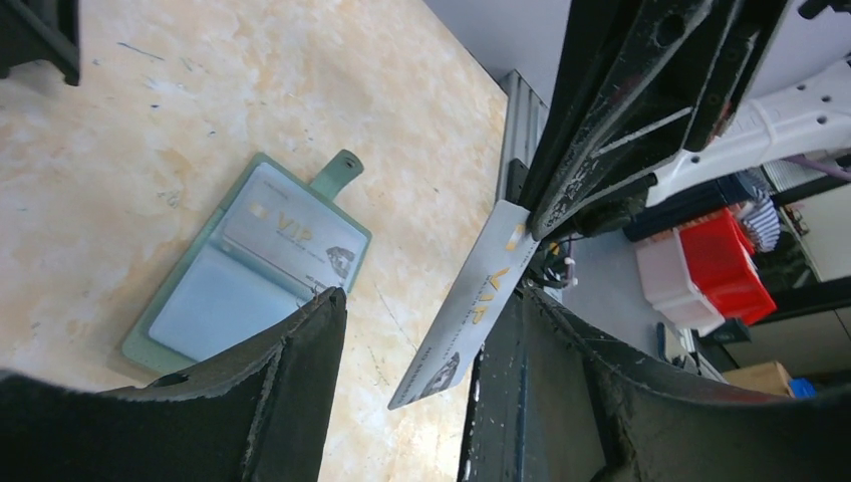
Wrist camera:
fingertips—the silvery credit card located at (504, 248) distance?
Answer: It measures 3 cm.
